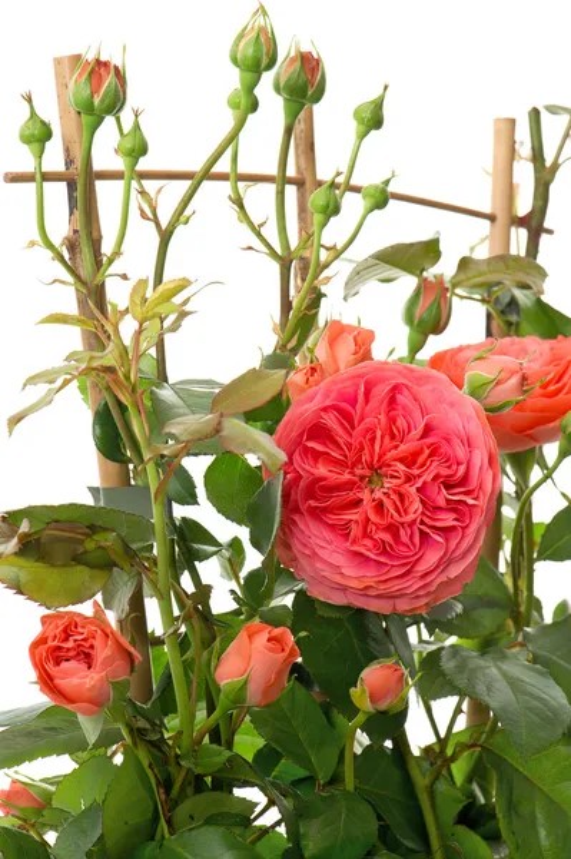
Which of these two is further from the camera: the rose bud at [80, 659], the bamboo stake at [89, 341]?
The bamboo stake.

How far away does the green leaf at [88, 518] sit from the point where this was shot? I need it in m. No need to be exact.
0.64 meters.

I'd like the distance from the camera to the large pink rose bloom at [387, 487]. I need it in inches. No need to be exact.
25 inches.

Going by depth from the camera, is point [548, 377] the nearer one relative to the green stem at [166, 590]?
No.

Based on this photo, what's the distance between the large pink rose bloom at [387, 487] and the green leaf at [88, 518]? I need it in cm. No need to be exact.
11 centimeters.

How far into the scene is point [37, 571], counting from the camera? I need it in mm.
622 millimeters.

